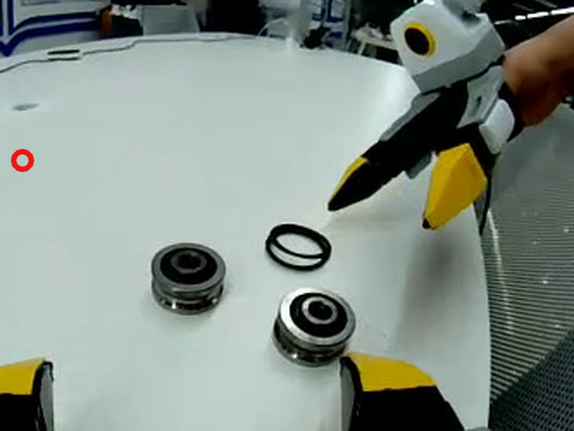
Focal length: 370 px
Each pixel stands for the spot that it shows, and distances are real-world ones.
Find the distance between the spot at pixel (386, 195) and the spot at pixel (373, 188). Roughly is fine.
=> 3 inches
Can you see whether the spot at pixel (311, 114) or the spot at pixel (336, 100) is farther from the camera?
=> The spot at pixel (336, 100)
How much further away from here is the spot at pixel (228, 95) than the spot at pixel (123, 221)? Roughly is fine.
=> 13 inches
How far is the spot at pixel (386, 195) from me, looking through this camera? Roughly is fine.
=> 14 inches
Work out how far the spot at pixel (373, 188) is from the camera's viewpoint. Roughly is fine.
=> 12 inches
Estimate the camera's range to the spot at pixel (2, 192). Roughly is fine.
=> 9 inches
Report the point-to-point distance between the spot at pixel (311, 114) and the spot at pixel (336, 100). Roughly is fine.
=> 6 inches
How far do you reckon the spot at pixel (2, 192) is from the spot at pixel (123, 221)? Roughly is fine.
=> 5 inches
